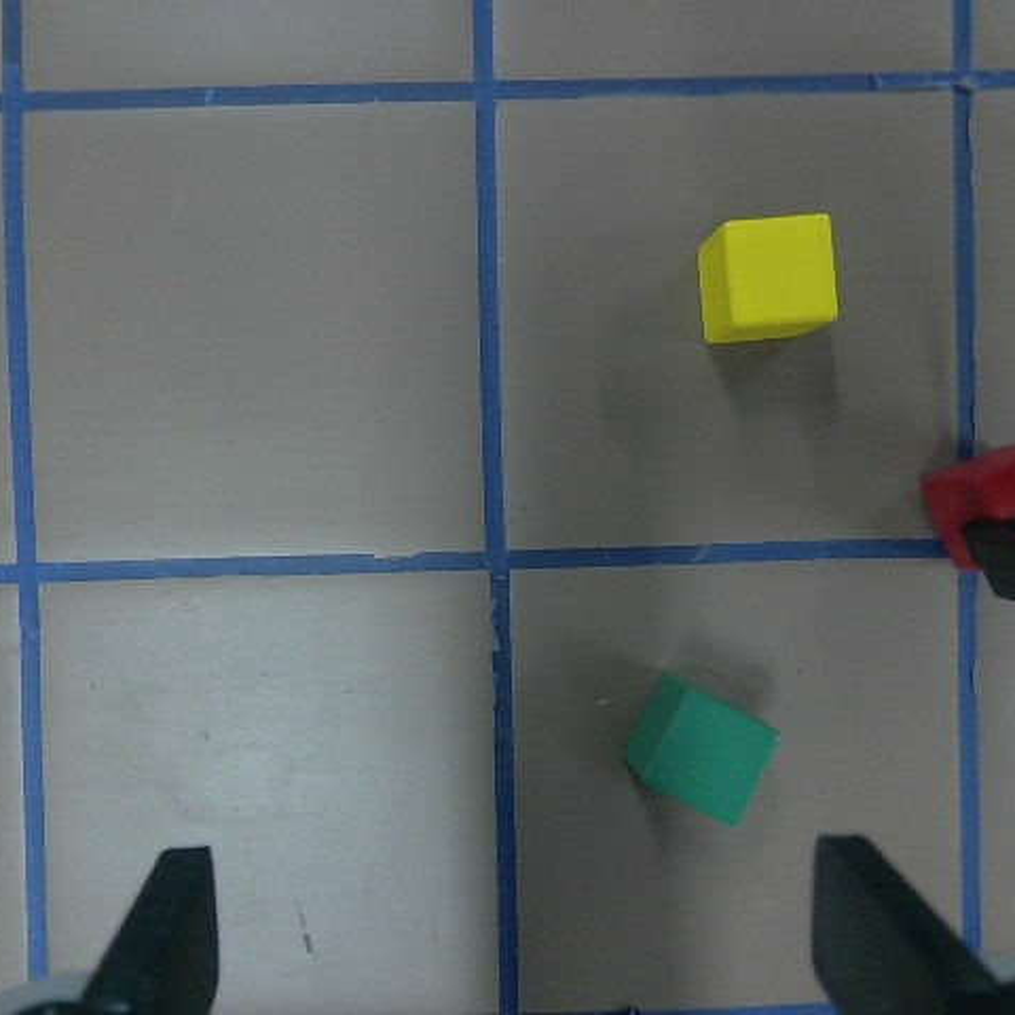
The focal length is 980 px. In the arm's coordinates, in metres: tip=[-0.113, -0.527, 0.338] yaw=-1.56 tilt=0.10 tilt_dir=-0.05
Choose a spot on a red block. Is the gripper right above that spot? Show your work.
Red block: at (1013, 481)
Where the gripper would land: (452, 620)
Gap right in the image ≈ 0.256 m
Gap up in the image ≈ 0.067 m
Image right, in the arm's axes = (cos(yaw), sin(yaw)) = (cos(-1.56), sin(-1.56)) = (0.011, -1.000)
Image up, in the arm's axes = (-sin(yaw), cos(yaw)) = (1.000, 0.011)
Move = gap right * image right + gap up * image up = 0.256 * (0.011, -1.000) + 0.067 * (1.000, 0.011) = (0.070, -0.255) m
New position = tip + move = (-0.113, -0.527) + (0.070, -0.255) = (-0.043, -0.782) m
Distance to move = sqrt(0.070^2 + (-0.255)^2) = 0.264 m
Lined up (within 0.02 m)? 0.264 >= 0.02, so no
